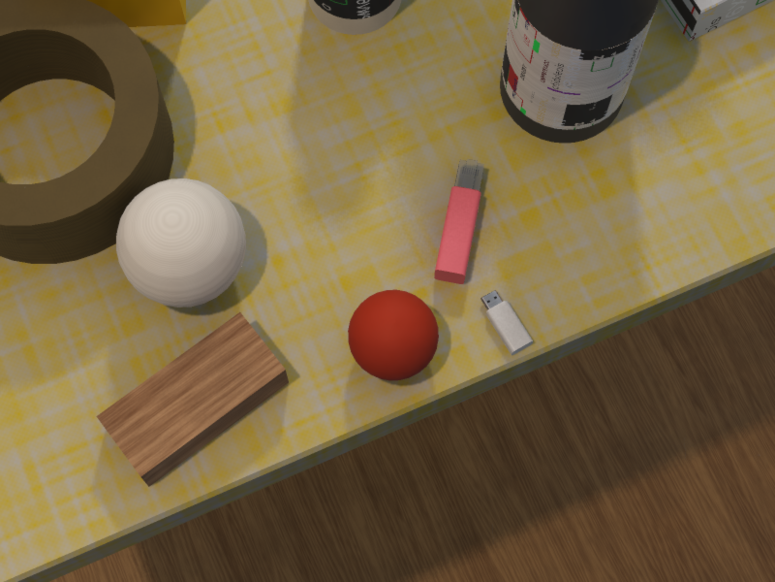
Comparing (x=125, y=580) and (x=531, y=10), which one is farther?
(x=125, y=580)

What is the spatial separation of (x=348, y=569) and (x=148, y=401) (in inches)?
25.59

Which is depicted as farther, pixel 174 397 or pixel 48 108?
pixel 48 108

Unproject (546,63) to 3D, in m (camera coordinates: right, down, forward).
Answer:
(0.068, -0.097, 0.603)

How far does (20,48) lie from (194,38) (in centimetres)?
8.5

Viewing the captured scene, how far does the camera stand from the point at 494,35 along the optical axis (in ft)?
2.26

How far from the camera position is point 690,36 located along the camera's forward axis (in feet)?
2.24

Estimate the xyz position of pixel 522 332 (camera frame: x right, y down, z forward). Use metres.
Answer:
(0.061, 0.018, 0.632)

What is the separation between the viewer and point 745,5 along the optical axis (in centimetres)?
68.0

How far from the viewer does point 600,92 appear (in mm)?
623

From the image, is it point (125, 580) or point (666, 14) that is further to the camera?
point (125, 580)

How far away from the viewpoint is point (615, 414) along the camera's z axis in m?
1.27

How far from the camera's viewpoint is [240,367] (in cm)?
61.1

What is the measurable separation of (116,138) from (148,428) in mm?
127

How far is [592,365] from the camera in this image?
50.48 inches

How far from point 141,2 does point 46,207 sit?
122 millimetres

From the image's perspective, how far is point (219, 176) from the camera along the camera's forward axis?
664 mm

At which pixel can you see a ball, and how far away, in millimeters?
(180, 242), 594 millimeters
